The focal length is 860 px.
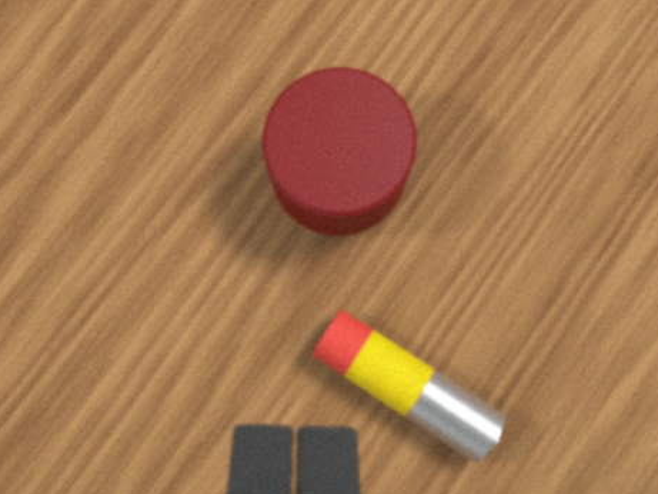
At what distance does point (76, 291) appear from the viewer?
236 mm

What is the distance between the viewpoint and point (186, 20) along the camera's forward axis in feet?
0.81

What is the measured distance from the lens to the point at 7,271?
23.7cm

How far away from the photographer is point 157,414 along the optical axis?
231 mm

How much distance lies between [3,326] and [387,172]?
11.4 centimetres

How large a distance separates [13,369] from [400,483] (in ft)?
0.36

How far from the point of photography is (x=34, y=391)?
232mm

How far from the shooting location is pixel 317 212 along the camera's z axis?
208 mm

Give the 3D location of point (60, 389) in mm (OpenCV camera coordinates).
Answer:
(-73, 39, 232)

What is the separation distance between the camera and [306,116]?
0.692ft

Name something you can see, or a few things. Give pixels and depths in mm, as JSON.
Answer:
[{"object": "battery", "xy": [410, 386], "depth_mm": 218}, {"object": "cylinder", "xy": [338, 150], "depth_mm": 210}]

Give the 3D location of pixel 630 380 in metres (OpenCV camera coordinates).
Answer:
(0.079, 0.035, 0.232)

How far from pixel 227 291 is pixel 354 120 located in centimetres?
6.1

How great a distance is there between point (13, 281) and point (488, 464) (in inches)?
5.43

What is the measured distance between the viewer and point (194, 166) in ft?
0.79
